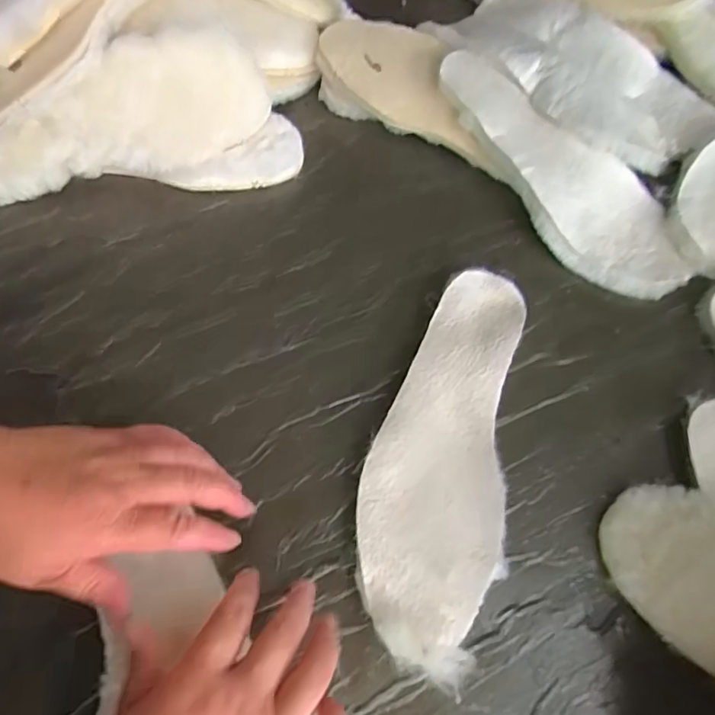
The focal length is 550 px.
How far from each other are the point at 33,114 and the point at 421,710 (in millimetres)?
497

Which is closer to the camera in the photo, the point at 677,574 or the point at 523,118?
the point at 677,574

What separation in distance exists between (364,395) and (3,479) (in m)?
0.232

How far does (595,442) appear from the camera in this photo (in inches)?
15.84

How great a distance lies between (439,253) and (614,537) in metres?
0.257

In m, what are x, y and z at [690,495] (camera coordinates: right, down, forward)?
(0.223, 0.093, 0.369)

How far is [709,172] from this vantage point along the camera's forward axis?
1.565 ft

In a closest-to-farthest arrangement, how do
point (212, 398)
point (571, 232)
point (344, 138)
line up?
point (212, 398) → point (571, 232) → point (344, 138)

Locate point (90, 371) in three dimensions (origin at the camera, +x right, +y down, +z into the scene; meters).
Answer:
(-0.203, 0.011, 0.419)

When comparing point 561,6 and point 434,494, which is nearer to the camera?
point 434,494

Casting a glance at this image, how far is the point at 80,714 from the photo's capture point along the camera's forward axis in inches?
12.71

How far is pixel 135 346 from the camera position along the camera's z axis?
1.410 ft

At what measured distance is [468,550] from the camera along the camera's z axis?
353 mm

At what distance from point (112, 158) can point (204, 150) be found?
2.99 inches

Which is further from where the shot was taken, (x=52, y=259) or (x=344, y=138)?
(x=344, y=138)

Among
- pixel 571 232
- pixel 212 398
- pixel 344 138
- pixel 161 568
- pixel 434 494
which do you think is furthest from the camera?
pixel 344 138

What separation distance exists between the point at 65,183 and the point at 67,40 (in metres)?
0.110

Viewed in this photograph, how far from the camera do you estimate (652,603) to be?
340 mm

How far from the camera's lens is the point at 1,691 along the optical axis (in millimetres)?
325

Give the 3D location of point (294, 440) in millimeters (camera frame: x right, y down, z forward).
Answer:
(-46, 61, 400)

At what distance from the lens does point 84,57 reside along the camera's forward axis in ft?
1.403

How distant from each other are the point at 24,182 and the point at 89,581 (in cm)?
35.0

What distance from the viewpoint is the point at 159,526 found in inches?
11.83
